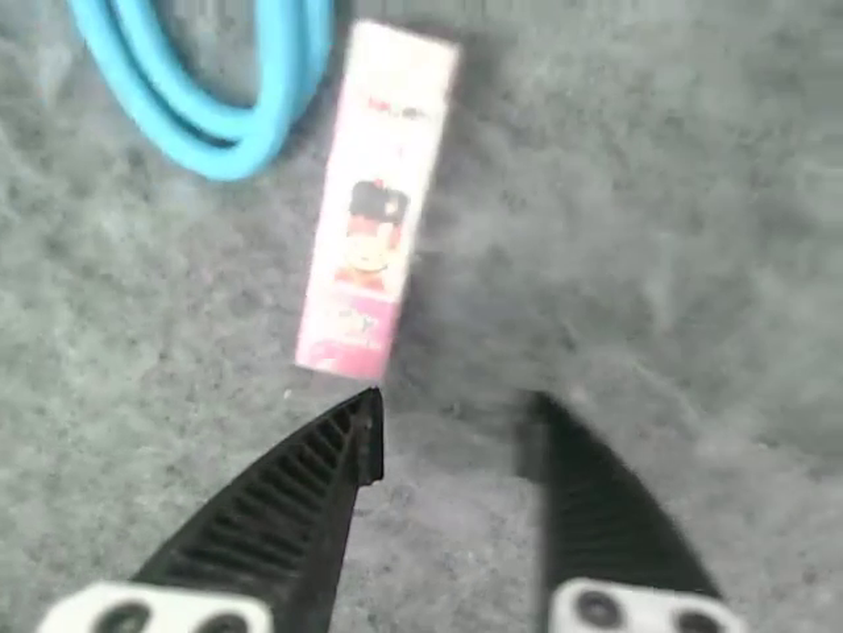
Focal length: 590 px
Input: Not the length, the width: how wide is the pink eraser @ (399, 71), in mm? Use a full sentence.
Output: The pink eraser @ (399, 71) is roughly 16mm across.
Input: Length of the pink eraser @ (399, 71), in mm? Use a full sentence.
Output: The true length of the pink eraser @ (399, 71), not its pixel size, is 59mm.
